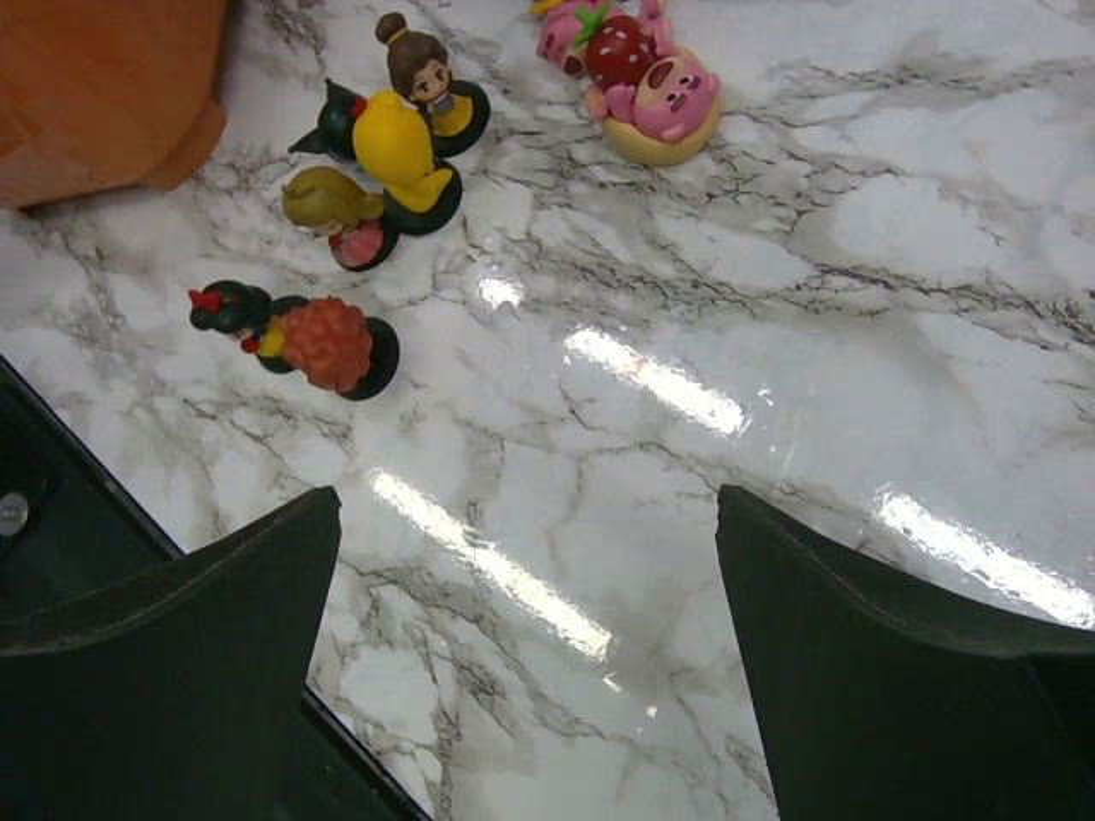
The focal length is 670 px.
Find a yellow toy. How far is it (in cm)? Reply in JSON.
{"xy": [423, 189], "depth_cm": 34.5}
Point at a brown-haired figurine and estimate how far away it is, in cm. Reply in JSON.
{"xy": [454, 106], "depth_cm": 35.4}
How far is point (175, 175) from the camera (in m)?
0.432
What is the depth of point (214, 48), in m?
0.423
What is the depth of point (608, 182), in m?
0.335
